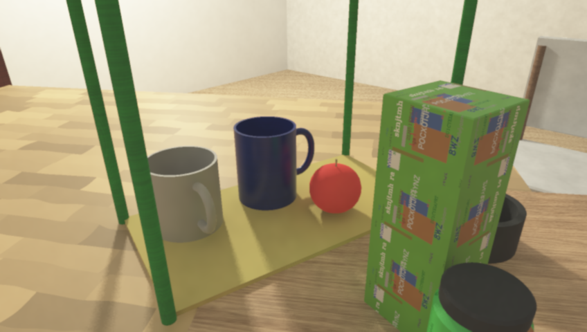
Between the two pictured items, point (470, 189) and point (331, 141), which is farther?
point (331, 141)

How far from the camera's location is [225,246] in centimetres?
45.1

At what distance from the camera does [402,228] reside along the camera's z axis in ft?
1.02

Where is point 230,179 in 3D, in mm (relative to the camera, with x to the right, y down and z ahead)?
(-97, 21, 613)

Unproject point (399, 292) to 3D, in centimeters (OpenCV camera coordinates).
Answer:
(9.0, 10.8, 33.6)

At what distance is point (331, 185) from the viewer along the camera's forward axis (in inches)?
18.82

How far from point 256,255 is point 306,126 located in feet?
1.42

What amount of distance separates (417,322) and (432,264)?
0.06m

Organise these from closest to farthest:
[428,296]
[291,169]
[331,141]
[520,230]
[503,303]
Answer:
[503,303], [428,296], [520,230], [291,169], [331,141]

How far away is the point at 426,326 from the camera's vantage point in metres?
0.32

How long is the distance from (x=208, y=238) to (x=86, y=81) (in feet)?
0.71

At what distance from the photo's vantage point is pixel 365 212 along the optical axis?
1.685ft

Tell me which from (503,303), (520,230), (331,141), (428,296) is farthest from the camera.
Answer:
(331,141)

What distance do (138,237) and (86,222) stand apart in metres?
0.09

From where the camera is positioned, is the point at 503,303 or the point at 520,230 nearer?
the point at 503,303

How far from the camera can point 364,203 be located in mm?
535

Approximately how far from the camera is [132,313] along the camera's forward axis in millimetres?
370

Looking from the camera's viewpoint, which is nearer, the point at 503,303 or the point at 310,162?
the point at 503,303

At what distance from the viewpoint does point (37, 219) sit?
51.5cm

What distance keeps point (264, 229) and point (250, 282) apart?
8.8cm

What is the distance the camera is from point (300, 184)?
585 millimetres

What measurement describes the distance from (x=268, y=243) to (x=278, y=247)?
0.58 inches

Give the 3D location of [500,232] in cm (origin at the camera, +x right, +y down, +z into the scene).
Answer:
(21.5, 6.9, 41.2)
